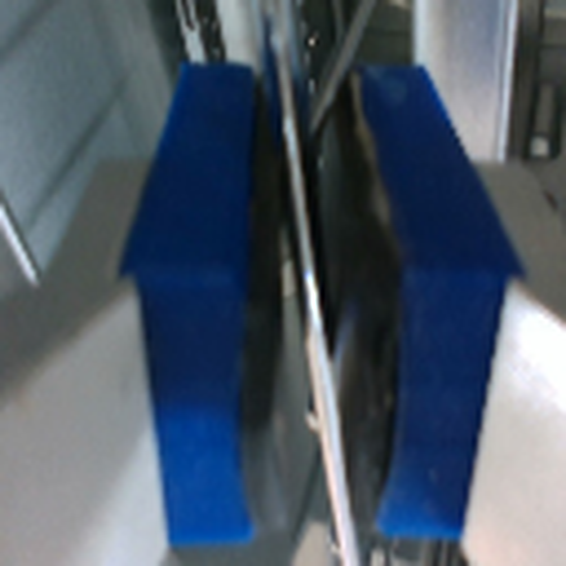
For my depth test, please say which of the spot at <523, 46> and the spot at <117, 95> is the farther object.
The spot at <523, 46>
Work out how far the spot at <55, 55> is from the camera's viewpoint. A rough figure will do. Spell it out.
Thirteen centimetres
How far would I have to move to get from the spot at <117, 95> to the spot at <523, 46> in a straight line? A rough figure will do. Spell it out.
Twenty centimetres
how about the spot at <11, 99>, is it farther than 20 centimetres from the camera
No
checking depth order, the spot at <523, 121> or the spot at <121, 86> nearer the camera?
The spot at <121, 86>
